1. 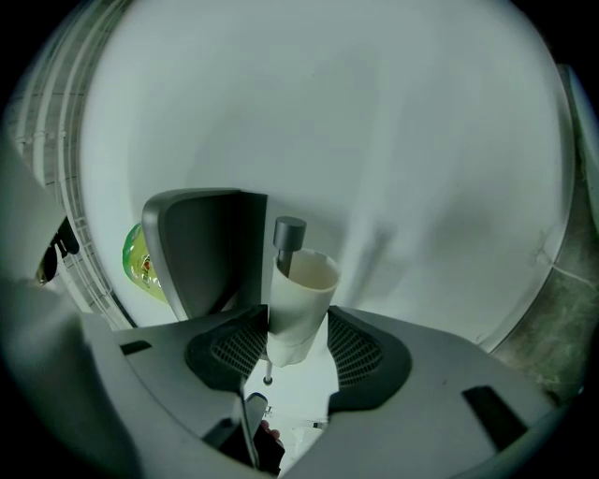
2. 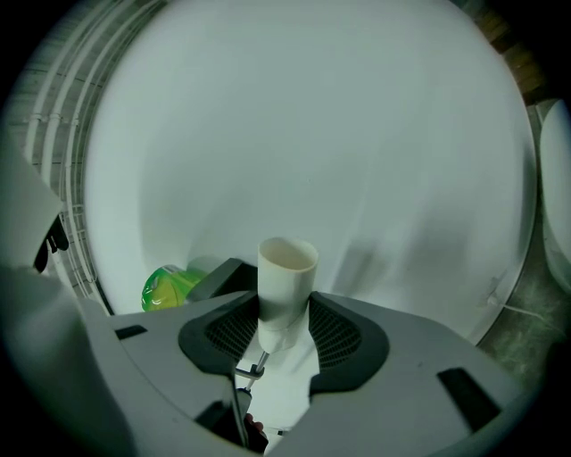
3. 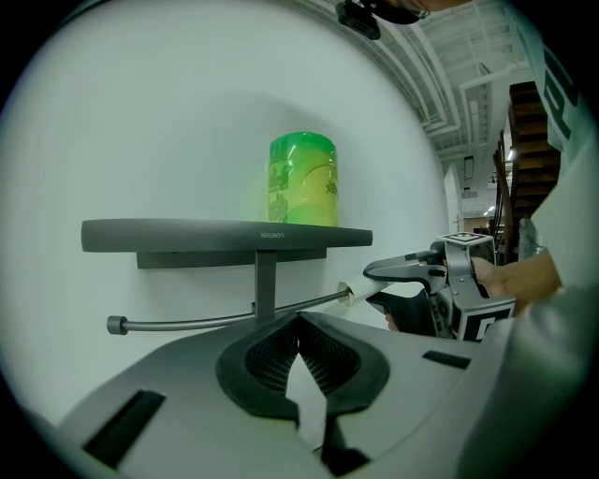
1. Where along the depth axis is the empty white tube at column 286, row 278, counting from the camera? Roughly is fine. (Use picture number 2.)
3 inches
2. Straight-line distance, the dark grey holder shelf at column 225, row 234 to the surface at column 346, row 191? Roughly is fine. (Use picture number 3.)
10 inches
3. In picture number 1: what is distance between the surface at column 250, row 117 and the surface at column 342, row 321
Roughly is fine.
7 inches
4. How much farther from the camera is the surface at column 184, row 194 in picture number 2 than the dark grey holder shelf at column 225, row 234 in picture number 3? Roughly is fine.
3 inches
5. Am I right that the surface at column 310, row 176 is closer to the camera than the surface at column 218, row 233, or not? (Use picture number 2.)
yes
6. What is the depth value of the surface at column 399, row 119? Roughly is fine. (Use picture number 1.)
3 inches
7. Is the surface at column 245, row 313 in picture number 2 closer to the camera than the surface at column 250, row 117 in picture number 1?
yes
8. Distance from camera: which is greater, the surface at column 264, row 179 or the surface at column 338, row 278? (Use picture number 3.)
the surface at column 338, row 278
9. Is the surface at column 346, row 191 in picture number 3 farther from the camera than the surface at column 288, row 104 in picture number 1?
yes
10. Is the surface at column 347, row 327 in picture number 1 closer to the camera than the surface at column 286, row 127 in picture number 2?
yes
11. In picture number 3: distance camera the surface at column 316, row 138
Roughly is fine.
5 inches
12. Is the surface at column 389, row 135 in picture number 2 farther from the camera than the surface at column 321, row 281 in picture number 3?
no
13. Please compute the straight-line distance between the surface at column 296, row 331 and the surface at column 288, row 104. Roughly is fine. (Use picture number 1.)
7 inches
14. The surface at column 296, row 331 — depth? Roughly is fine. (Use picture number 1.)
3 inches
